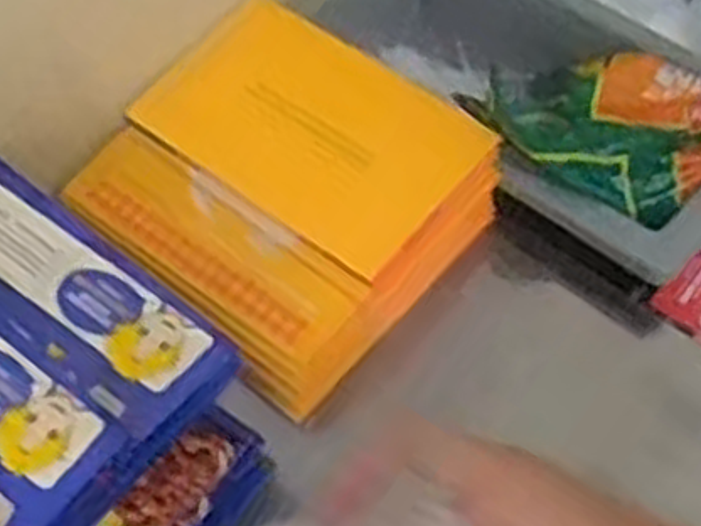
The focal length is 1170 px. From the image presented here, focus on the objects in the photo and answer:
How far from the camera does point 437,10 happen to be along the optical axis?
2.442 ft

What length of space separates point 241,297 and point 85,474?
0.146m

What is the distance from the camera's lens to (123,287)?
530 mm

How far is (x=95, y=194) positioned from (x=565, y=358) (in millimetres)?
263

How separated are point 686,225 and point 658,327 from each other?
0.058 m

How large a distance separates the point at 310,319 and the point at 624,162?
0.581 ft

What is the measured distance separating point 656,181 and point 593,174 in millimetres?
32

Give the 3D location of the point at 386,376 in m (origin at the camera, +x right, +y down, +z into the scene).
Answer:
(0.019, 0.060, 0.608)

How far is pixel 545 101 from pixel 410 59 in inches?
6.94

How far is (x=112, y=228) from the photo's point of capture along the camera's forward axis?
616 millimetres

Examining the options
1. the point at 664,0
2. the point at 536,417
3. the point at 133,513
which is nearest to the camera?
the point at 133,513

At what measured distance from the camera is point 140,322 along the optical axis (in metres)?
0.517

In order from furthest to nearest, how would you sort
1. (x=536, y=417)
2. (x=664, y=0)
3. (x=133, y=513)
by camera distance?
(x=664, y=0) → (x=536, y=417) → (x=133, y=513)

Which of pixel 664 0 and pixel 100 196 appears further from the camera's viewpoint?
pixel 664 0

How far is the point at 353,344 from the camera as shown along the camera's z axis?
0.578m

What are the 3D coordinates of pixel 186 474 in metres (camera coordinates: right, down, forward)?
(-0.071, 0.092, 0.503)

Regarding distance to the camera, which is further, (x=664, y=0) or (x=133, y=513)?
(x=664, y=0)

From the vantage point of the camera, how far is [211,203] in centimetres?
61.4

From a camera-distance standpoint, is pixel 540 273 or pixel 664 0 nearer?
pixel 540 273

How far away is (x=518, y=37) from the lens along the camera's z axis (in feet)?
2.344

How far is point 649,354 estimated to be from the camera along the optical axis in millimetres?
600

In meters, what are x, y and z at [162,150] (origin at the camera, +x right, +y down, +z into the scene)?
(-0.100, -0.059, 0.633)

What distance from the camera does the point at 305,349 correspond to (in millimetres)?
578
